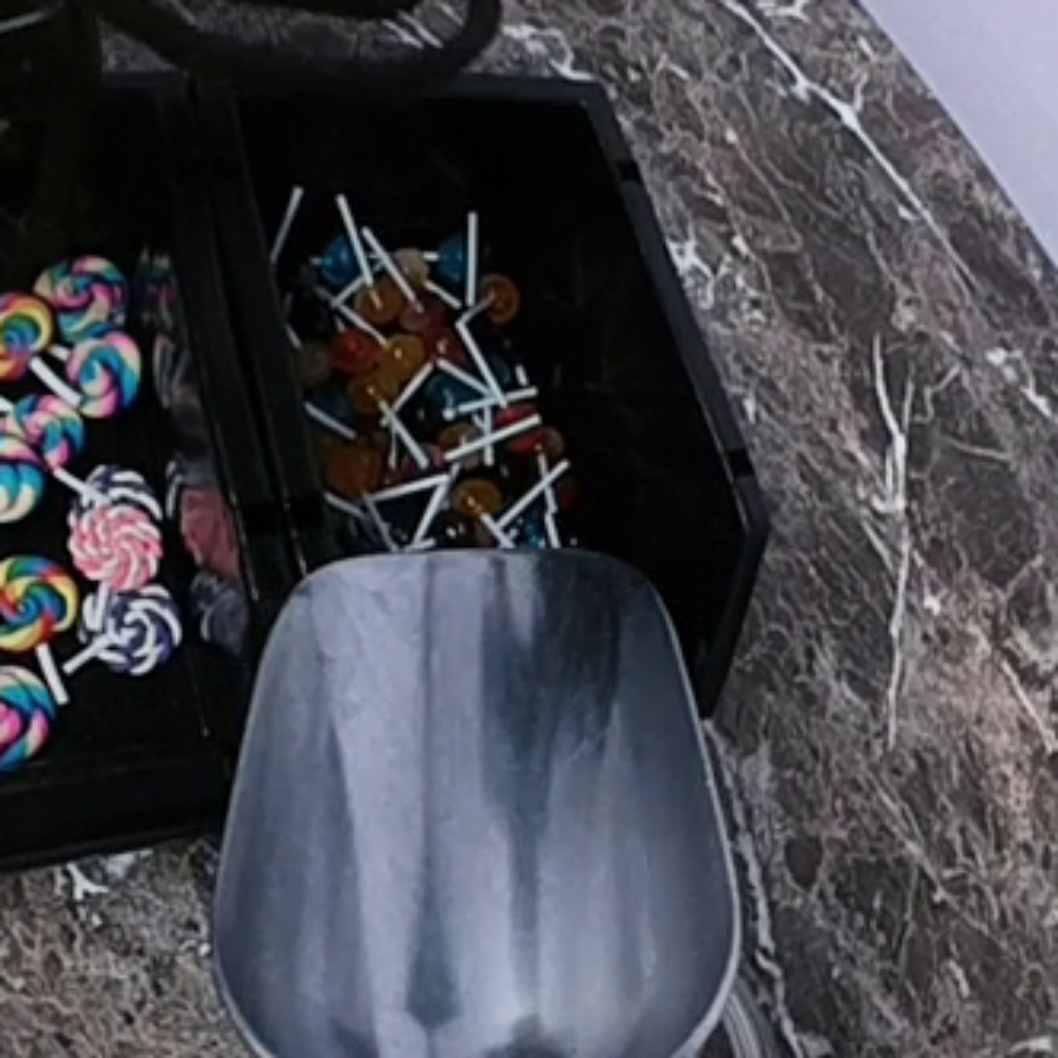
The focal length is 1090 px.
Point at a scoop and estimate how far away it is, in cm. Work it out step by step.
Position in the image: (476, 928)
Endpoints: (218, 970), (734, 970)
Apparent size = 734 - 218 = 516 px
True size ~ 5.4 cm
Distance = focal length * true size / apparent size = 1090 * 5.4 / 516 = 11.4 cm
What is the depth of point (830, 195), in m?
0.430
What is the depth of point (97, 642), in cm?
26.8
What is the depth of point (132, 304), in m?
0.285
